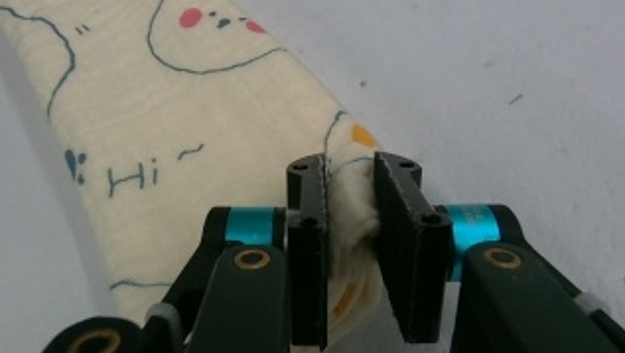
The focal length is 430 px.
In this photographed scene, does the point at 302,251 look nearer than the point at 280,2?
Yes

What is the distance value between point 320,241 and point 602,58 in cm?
10.3

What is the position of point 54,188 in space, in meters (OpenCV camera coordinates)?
(-0.089, 0.004, 0.145)

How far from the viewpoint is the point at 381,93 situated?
13.2 cm

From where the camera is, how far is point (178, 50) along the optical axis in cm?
14.5

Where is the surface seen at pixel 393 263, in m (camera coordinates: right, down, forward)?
(0.015, 0.017, 0.082)

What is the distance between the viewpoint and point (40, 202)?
0.143m

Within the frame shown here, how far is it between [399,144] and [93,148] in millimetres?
91

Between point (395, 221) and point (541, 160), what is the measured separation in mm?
55

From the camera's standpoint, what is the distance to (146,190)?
0.115 m

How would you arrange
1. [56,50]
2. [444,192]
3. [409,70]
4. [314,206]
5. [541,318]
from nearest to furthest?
[541,318], [314,206], [444,192], [409,70], [56,50]

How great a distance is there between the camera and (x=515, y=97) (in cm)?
12.1

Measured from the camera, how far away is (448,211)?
80 mm

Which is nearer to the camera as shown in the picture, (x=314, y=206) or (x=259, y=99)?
(x=314, y=206)

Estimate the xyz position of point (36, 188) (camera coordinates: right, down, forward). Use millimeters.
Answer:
(-96, 4, 147)

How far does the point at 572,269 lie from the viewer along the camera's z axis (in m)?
0.098

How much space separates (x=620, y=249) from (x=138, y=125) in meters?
0.131

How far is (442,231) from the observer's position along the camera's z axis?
0.231ft

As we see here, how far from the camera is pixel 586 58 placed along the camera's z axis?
12.1cm

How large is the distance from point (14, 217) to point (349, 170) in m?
0.119

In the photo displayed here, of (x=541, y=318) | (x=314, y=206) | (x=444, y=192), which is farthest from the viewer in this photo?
(x=444, y=192)

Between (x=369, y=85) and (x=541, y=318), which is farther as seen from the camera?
(x=369, y=85)

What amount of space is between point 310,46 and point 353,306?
9.3 cm
